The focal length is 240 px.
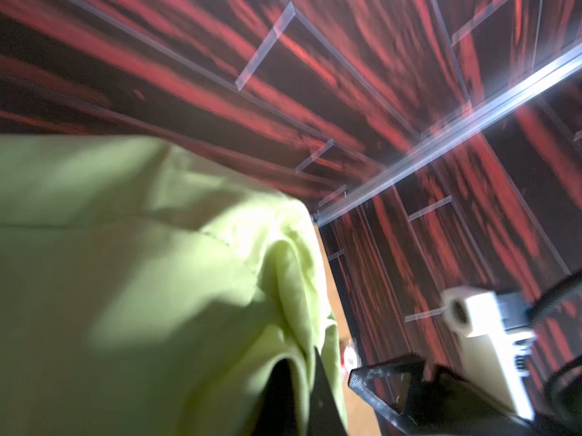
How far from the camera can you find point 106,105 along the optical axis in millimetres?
299

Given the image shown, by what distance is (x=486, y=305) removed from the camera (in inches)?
7.21

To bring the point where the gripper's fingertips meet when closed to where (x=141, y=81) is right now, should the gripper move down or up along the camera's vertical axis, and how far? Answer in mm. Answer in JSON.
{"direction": "up", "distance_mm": 198}

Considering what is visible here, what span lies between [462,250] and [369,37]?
486 millimetres

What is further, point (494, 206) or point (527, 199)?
point (494, 206)

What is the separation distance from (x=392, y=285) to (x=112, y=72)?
0.697 meters

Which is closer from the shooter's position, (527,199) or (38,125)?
(38,125)

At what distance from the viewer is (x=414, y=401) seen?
0.724 feet

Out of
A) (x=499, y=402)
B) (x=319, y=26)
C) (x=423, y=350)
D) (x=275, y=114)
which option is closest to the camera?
(x=499, y=402)

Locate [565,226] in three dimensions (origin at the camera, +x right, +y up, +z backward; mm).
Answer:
(524, -15, -454)

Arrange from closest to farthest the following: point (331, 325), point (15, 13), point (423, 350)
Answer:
point (331, 325), point (15, 13), point (423, 350)

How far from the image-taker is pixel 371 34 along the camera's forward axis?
31.3 centimetres

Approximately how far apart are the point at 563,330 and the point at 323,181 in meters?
0.553

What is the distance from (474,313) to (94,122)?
446 millimetres

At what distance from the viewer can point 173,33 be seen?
10.01 inches

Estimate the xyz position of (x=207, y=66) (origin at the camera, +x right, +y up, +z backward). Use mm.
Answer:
(-98, 166, -293)

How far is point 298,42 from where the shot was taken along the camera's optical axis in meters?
0.296

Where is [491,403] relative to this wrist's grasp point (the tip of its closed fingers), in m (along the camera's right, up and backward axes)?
(0.159, -0.087, -0.096)

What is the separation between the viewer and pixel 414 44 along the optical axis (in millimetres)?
343

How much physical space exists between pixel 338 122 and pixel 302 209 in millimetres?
374

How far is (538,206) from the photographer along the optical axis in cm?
48.2

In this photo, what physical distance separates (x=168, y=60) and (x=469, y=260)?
26.03 inches

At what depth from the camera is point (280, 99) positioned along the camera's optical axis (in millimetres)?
364

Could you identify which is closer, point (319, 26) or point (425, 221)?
point (319, 26)

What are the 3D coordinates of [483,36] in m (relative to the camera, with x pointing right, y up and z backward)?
(0.291, 0.257, -0.368)

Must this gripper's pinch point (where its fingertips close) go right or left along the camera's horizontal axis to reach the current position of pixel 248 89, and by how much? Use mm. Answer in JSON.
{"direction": "left", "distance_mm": 58}

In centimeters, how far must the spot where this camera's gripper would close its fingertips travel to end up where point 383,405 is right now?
18.4
